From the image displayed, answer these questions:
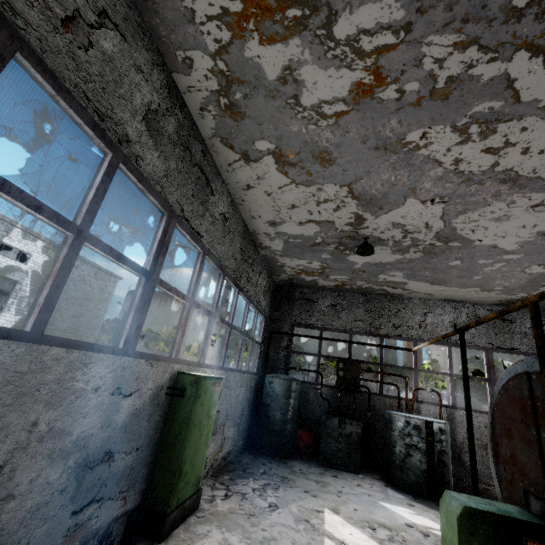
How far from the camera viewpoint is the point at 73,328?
28.8 metres

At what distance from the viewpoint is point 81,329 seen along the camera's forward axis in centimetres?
2970

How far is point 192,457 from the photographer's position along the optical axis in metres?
5.14

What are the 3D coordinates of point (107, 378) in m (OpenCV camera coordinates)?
(-2.18, 1.40, 3.60)

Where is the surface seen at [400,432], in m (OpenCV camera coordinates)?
(4.25, 5.30, 9.04)

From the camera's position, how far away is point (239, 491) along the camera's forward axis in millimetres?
6430

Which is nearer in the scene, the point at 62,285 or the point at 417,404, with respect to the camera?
the point at 62,285

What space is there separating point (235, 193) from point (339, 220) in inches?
114

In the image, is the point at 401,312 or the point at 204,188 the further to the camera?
the point at 401,312

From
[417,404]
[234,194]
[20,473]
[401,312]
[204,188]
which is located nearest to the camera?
[20,473]

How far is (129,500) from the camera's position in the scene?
4.21 metres

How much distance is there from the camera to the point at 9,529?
2.59 metres

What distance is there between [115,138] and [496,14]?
4720 millimetres

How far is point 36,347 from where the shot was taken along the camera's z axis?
2689mm

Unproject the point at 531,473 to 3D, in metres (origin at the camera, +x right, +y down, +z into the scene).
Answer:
(4.43, 3.43, 4.66)

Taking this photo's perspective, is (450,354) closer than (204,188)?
No

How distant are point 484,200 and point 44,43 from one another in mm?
7550

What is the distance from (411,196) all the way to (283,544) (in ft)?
23.7

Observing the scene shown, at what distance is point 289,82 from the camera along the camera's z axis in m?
4.21

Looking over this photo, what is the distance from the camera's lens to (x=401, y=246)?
8.24 metres

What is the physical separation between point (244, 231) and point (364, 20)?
18.7 ft

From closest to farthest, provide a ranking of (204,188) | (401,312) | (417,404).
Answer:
(204,188), (417,404), (401,312)

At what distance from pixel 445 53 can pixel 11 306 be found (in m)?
31.7
